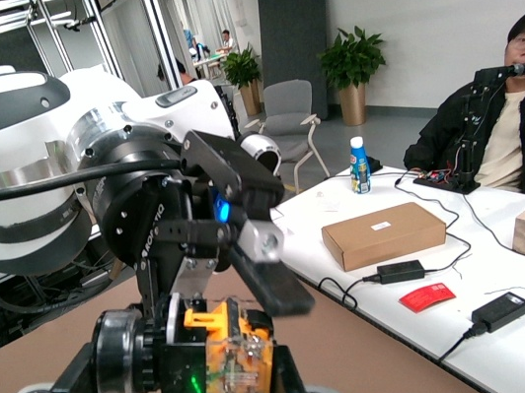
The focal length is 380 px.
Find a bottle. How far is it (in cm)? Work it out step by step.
Position in the image: (360, 168)
Opposite edges: (358, 136), (361, 193)
Apparent size = √((361 - 358)² + (193 - 136)²) = 57 px
True size ≈ 21.0 cm
Distance from the camera = focal length · true size / apparent size = 380 · 21.0 / 57 = 140.0 cm
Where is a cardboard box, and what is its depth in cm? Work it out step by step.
Position in the image: (402, 229)
Opposite edges: (330, 250), (439, 219)
Apparent size = √((439 - 330)² + (250 - 219)²) = 113 px
True size ≈ 30.5 cm
Distance from the camera = focal length · true size / apparent size = 380 · 30.5 / 113 = 102.6 cm
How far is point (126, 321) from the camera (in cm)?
14.2
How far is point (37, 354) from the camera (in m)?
1.12
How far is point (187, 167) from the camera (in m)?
0.23
